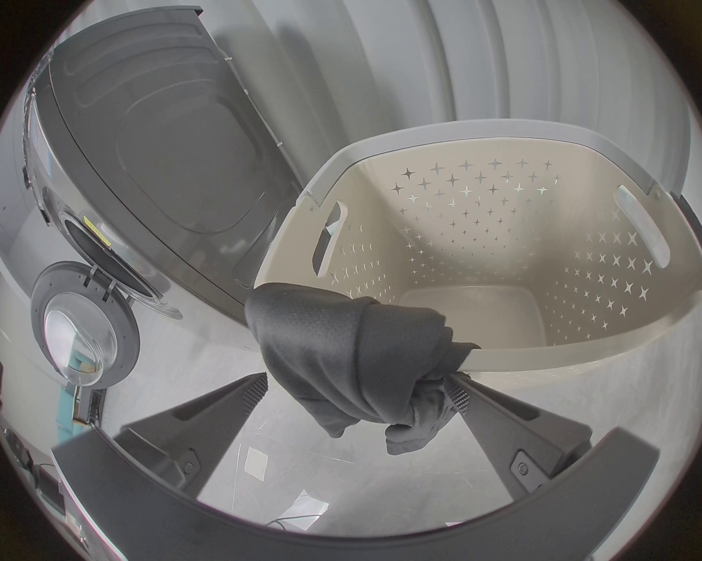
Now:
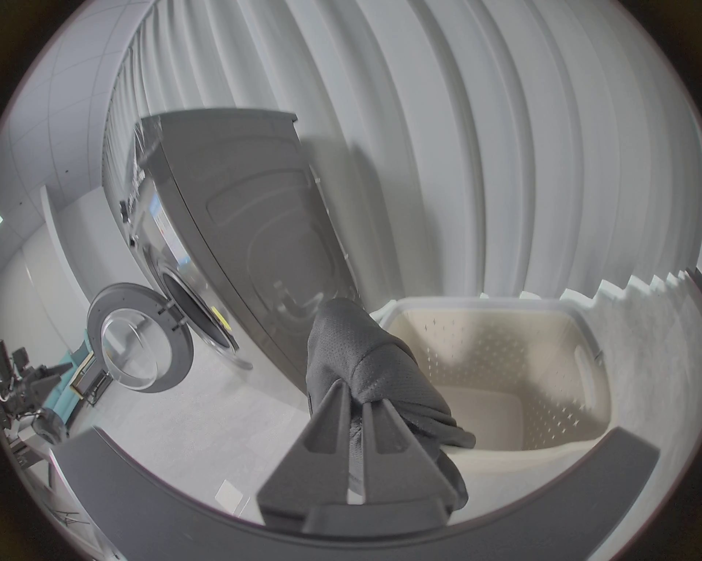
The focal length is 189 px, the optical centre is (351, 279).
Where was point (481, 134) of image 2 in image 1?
out of view
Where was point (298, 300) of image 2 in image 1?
[204, 186]
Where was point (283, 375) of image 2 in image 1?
[197, 299]
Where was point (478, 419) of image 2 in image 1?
[484, 323]
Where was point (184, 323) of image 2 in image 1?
[114, 288]
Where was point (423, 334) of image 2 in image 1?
[394, 200]
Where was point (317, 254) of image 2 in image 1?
[232, 133]
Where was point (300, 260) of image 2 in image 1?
[203, 137]
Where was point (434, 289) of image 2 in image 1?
hidden
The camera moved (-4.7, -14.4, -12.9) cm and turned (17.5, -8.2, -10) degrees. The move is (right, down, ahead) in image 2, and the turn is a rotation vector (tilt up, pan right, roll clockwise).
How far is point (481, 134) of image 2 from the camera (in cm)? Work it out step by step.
Same point in image 1: out of view, so can't triangulate
Depth ≈ 40.5 cm
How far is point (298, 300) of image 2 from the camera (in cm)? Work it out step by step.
Same point in image 1: (204, 186)
Lens distortion: too large to triangulate
Depth ≈ 42.2 cm
